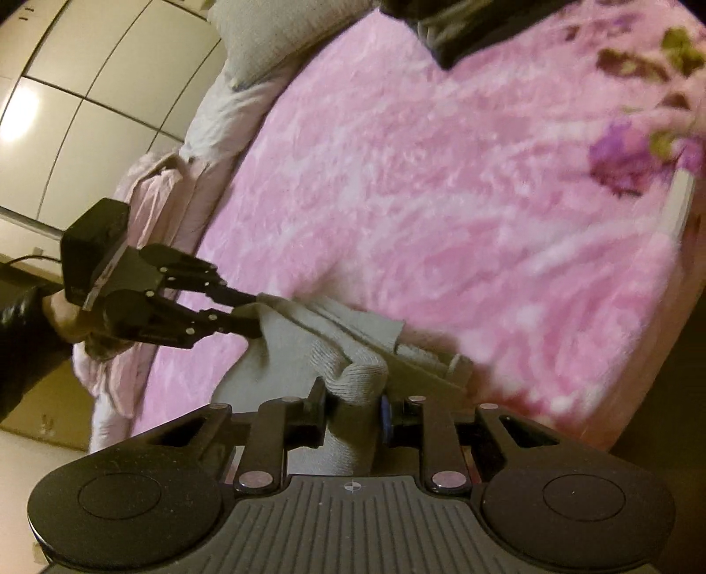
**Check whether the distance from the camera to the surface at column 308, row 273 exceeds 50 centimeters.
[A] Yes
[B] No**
[B]

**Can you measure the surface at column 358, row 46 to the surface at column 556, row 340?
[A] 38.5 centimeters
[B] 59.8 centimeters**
[B]

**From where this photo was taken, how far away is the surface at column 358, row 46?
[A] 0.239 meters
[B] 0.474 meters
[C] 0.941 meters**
[B]

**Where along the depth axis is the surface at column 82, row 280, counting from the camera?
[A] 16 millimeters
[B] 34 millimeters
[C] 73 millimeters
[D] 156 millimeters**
[D]

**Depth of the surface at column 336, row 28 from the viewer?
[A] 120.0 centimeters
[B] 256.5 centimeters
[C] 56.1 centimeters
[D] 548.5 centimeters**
[C]

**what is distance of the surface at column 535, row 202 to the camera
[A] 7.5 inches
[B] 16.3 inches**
[A]

